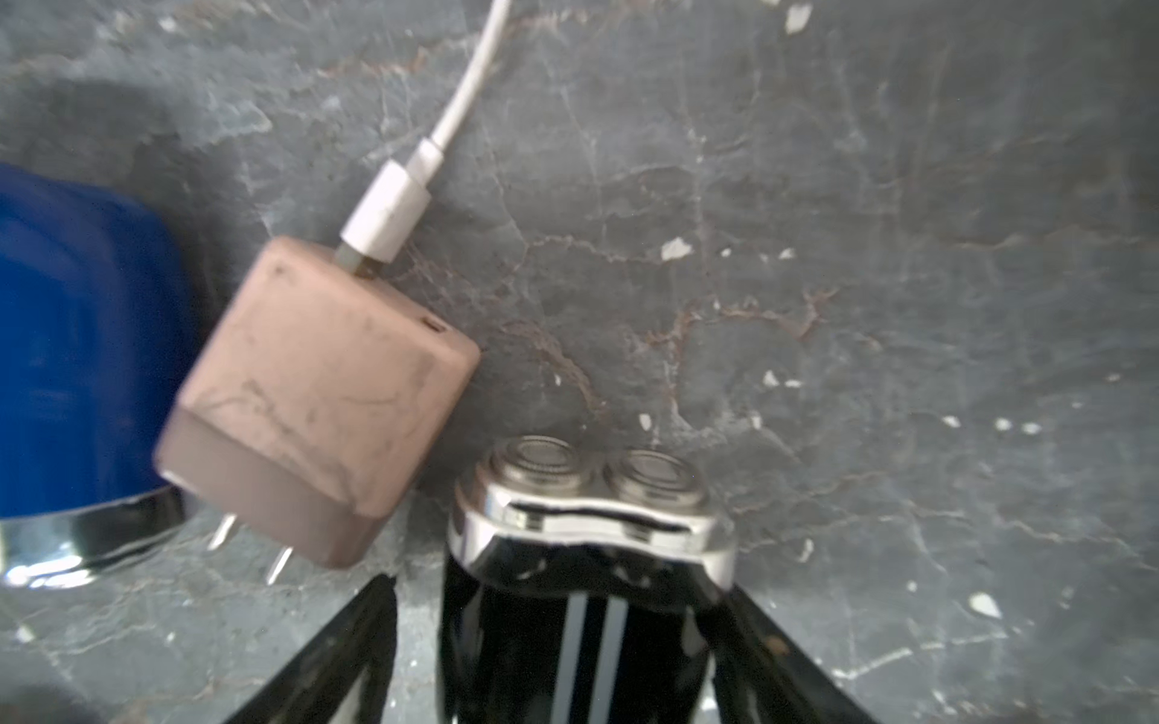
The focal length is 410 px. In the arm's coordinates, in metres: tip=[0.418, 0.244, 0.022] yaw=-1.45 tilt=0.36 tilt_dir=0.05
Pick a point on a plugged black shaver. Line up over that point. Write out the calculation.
Plugged black shaver: at (584, 533)
Going straight down, the gripper lands at: (561, 593)
Offset right in the picture: about 0.003 m
Offset up in the picture: about 0.026 m
Picture right, in the arm's axes = (cos(yaw), sin(yaw)) = (cos(-1.45), sin(-1.45)) = (0.121, -0.993)
Picture up, in the arm's axes = (-sin(yaw), cos(yaw)) = (0.993, 0.121)
Move = offset right * picture right + offset up * picture up = 0.003 * (0.121, -0.993) + 0.026 * (0.993, 0.121) = (0.026, 0.000) m
New position = tip + move = (0.418, 0.244) + (0.026, 0.000) = (0.444, 0.244) m
Distance to move = sqrt(0.026^2 + 0.000^2) = 0.026 m
Lined up before moving (within 0.02 m)? 0.026 >= 0.02, so no
